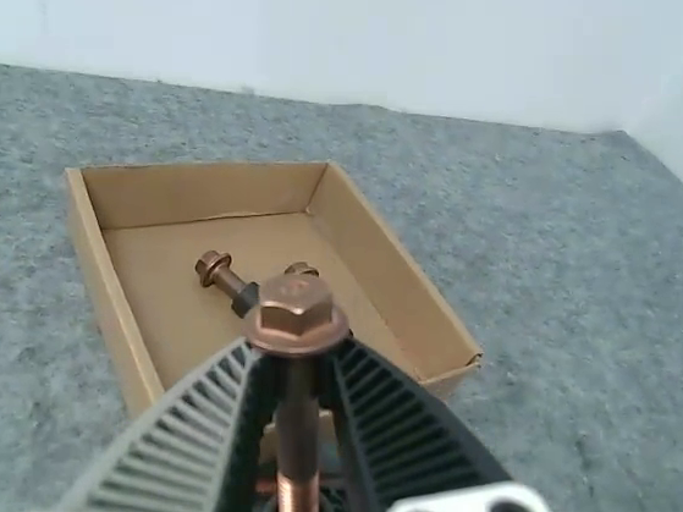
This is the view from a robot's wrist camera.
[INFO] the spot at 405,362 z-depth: 28.9 cm.
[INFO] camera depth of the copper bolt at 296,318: 11.2 cm.
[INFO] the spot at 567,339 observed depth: 36.0 cm.
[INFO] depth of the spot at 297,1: 41.3 cm.
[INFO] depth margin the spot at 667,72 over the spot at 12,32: 28.1 cm.
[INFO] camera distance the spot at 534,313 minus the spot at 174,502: 29.1 cm.
